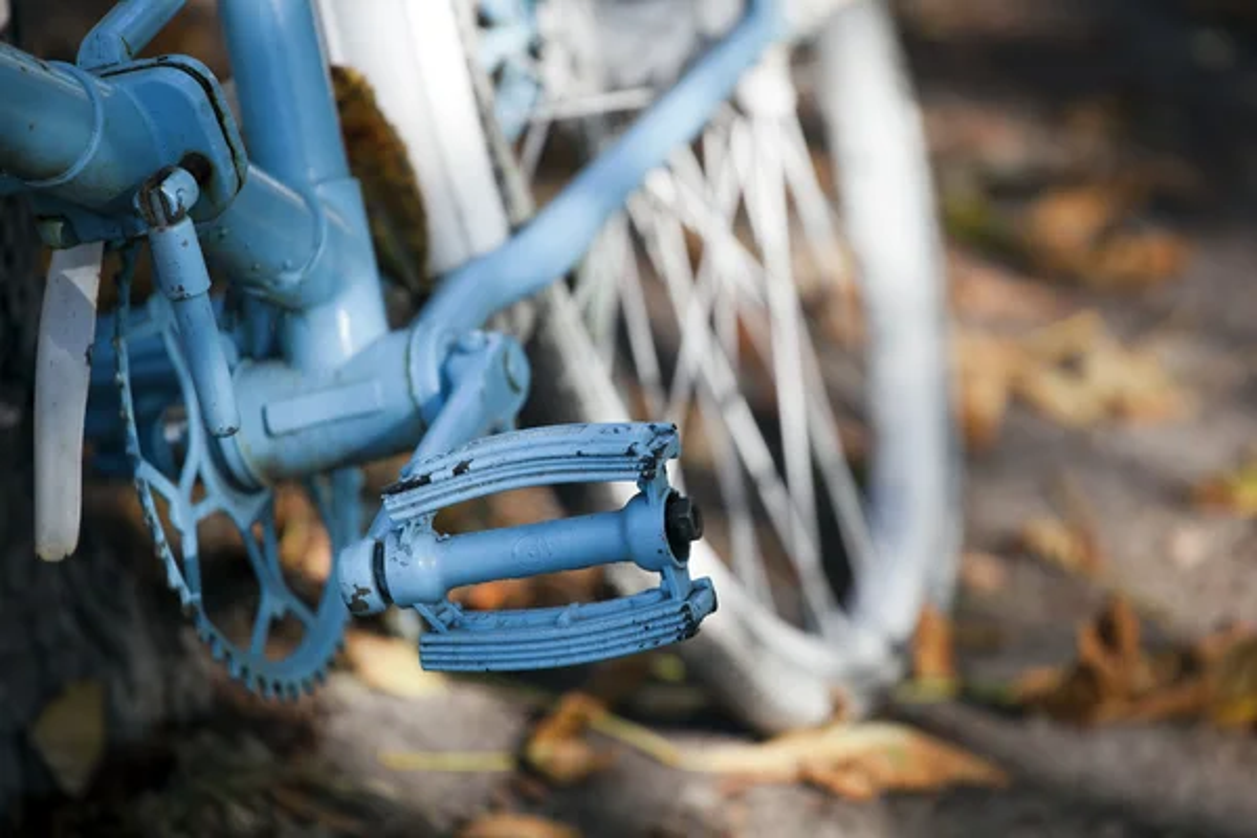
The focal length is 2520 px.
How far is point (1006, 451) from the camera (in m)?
1.495
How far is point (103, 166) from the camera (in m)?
0.713
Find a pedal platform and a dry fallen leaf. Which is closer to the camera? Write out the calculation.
Pedal platform: pixel (539, 549), depth: about 71.4 cm
Dry fallen leaf: pixel (851, 761), depth: about 109.5 cm
Comparison: 71.4 < 109.5
Answer: pedal platform
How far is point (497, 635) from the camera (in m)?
0.720
